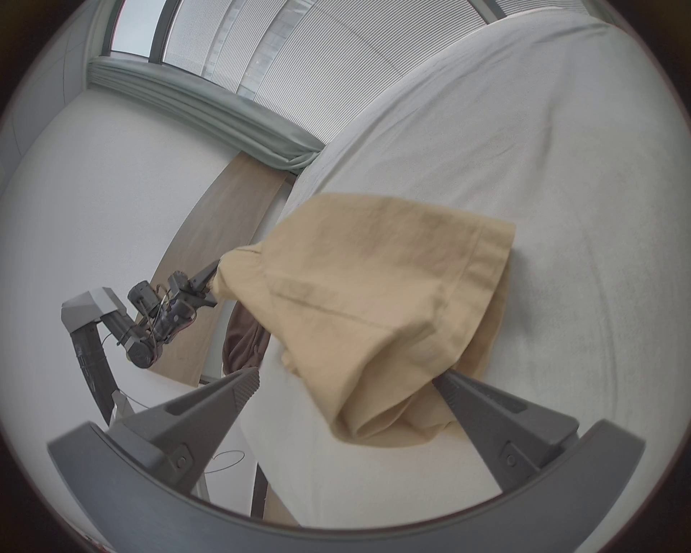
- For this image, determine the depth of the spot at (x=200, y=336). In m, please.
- The camera is 0.733 meters from the spot at (x=200, y=336).
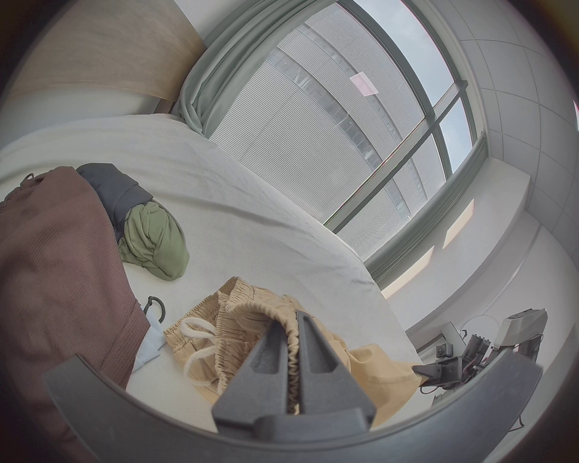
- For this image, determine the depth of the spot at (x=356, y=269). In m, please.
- The camera is 1.048 meters from the spot at (x=356, y=269).
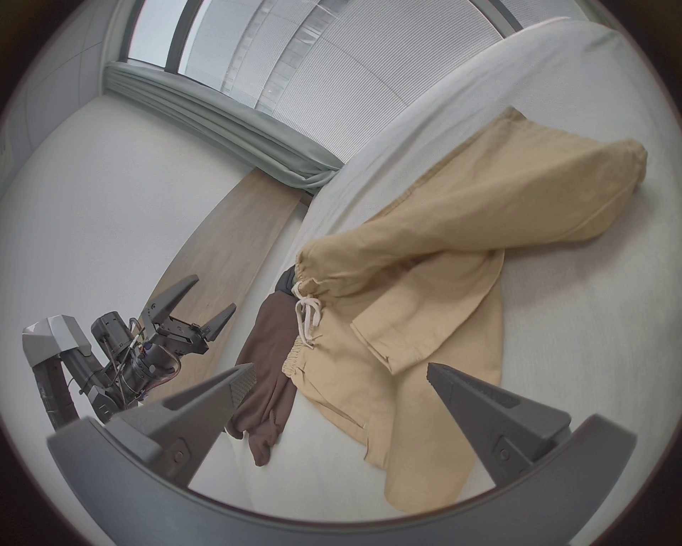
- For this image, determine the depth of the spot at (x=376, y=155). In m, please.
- The camera is 0.582 meters from the spot at (x=376, y=155).
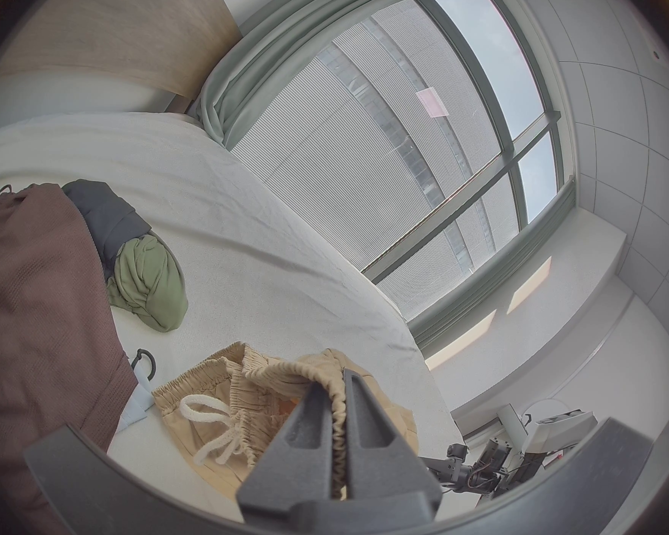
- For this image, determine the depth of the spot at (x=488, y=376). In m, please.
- The camera is 1.363 meters from the spot at (x=488, y=376).
